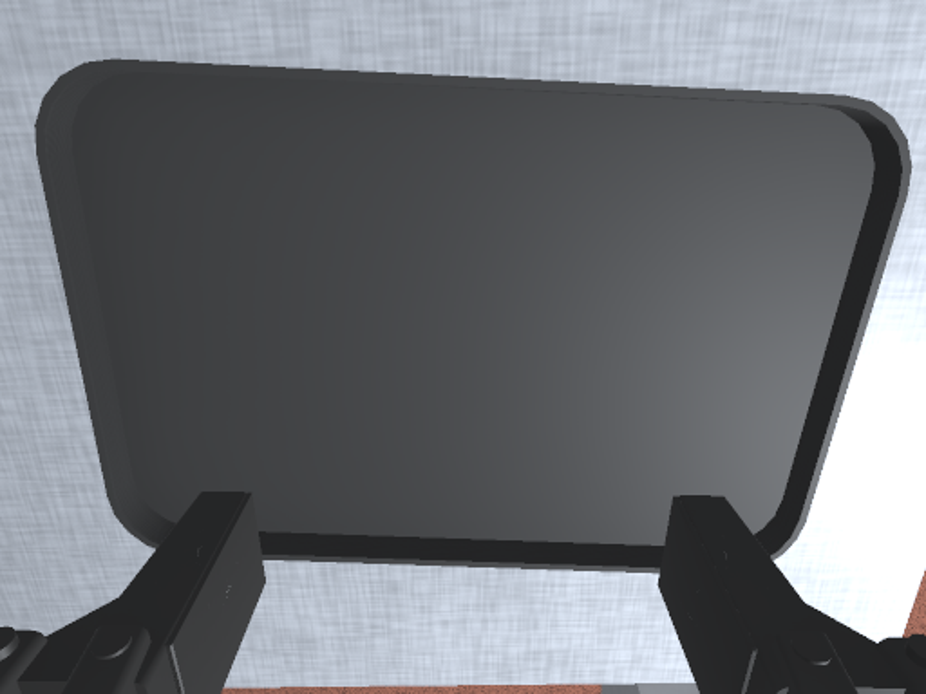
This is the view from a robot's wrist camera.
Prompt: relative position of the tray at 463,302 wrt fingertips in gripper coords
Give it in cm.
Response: 0.0 cm to the right, 1.1 cm up and 10.7 cm forward from the fingertips.

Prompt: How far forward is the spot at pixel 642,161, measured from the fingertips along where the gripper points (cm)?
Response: Roughly 10.8 cm ahead of the tips.

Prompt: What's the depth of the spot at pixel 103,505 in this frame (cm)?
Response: Somewhere near 24.5 cm.

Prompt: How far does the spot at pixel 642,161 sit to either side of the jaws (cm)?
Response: My estimate is 5.7 cm to the right.

